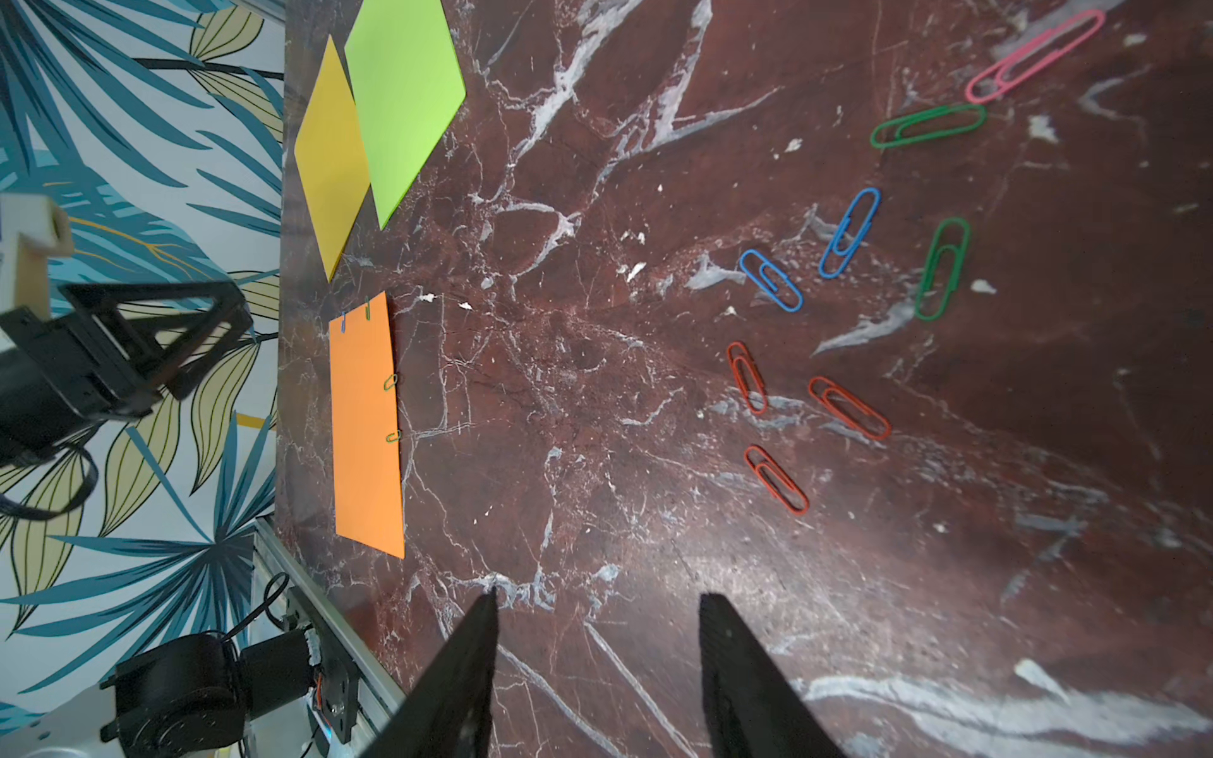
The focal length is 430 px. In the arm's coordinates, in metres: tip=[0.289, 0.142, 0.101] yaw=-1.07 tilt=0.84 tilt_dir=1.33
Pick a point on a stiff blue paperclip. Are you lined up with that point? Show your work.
Stiff blue paperclip: at (760, 277)
Spot straight below the gripper: (749, 525)
Gap right in the picture: about 0.007 m
Gap up in the picture: about 0.091 m
Picture right, in the arm's axes = (cos(yaw), sin(yaw)) = (cos(-1.07), sin(-1.07)) = (0.480, -0.877)
Picture up, in the arm's axes = (-sin(yaw), cos(yaw)) = (0.877, 0.480)
Move = gap right * picture right + gap up * picture up = 0.007 * (0.480, -0.877) + 0.091 * (0.877, 0.480) = (0.083, 0.038) m
New position = tip + move = (0.289, 0.142) + (0.083, 0.038) = (0.372, 0.180) m
Length of the move = sqrt(0.083^2 + 0.038^2) = 0.091 m
Lined up (within 0.02 m)? 0.091 >= 0.02, so no
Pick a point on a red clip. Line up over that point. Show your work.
Red clip: at (831, 388)
Spot straight below the gripper: (749, 525)
Gap right in the picture: about 0.032 m
Gap up in the picture: about 0.050 m
Picture right, in the arm's axes = (cos(yaw), sin(yaw)) = (cos(-1.07), sin(-1.07)) = (0.480, -0.877)
Picture up, in the arm's axes = (-sin(yaw), cos(yaw)) = (0.877, 0.480)
Move = gap right * picture right + gap up * picture up = 0.032 * (0.480, -0.877) + 0.050 * (0.877, 0.480) = (0.059, -0.004) m
New position = tip + move = (0.289, 0.142) + (0.059, -0.004) = (0.348, 0.138) m
Length of the move = sqrt(0.059^2 + (-0.004)^2) = 0.059 m
Lined up already (within 0.02 m)? 0.059 >= 0.02, so no
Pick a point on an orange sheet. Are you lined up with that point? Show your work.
Orange sheet: at (360, 348)
Spot straight below the gripper: (749, 525)
Gap right in the picture: about -0.369 m
Gap up in the picture: about 0.089 m
Picture right, in the arm's axes = (cos(yaw), sin(yaw)) = (cos(-1.07), sin(-1.07)) = (0.480, -0.877)
Picture up, in the arm's axes = (-sin(yaw), cos(yaw)) = (0.877, 0.480)
Move = gap right * picture right + gap up * picture up = -0.369 * (0.480, -0.877) + 0.089 * (0.877, 0.480) = (-0.099, 0.366) m
New position = tip + move = (0.289, 0.142) + (-0.099, 0.366) = (0.190, 0.508) m
Length of the move = sqrt((-0.099)^2 + 0.366^2) = 0.379 m
Lined up (within 0.02 m)? 0.379 >= 0.02, so no
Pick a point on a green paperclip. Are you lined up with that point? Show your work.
Green paperclip: at (941, 112)
Spot straight below the gripper: (749, 525)
Gap right in the picture: about 0.063 m
Gap up in the picture: about 0.128 m
Picture right, in the arm's axes = (cos(yaw), sin(yaw)) = (cos(-1.07), sin(-1.07)) = (0.480, -0.877)
Picture up, in the arm's axes = (-sin(yaw), cos(yaw)) = (0.877, 0.480)
Move = gap right * picture right + gap up * picture up = 0.063 * (0.480, -0.877) + 0.128 * (0.877, 0.480) = (0.142, 0.006) m
New position = tip + move = (0.289, 0.142) + (0.142, 0.006) = (0.431, 0.148) m
Length of the move = sqrt(0.142^2 + 0.006^2) = 0.142 m
Lined up (within 0.02 m)? 0.142 >= 0.02, so no
